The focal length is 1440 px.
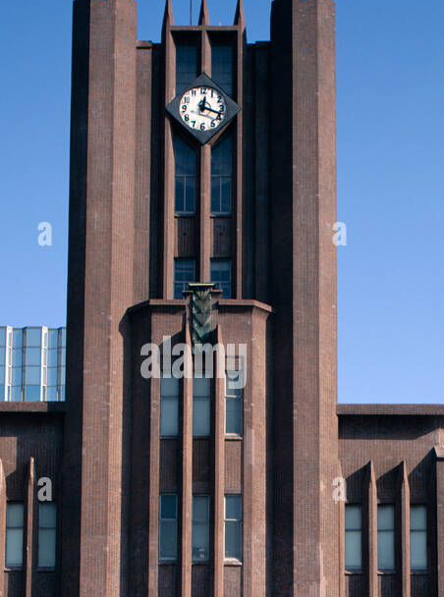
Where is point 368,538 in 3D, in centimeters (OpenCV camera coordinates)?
(472, 771, 4593)

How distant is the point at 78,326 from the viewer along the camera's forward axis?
46.3 meters

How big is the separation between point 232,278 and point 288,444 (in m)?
5.99

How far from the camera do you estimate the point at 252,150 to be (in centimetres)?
4864

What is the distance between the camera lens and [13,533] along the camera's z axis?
4578cm

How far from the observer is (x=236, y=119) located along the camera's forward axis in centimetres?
4868

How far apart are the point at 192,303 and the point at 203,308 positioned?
0.42 metres

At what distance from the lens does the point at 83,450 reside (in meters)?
44.9

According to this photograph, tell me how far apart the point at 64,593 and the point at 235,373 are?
8.75 meters

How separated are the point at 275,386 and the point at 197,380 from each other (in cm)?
252

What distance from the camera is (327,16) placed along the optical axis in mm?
49320

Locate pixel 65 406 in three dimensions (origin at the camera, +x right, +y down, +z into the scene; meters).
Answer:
(-5.03, 3.44, 45.97)

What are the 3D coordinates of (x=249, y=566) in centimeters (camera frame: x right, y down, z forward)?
(87, 824, 4393)

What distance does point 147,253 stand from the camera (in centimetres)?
4781

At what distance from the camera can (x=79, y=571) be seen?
44091 mm

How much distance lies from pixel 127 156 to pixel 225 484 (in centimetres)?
1143

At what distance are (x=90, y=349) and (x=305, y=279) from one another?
23.8 ft

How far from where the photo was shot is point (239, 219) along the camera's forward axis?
47.7 m
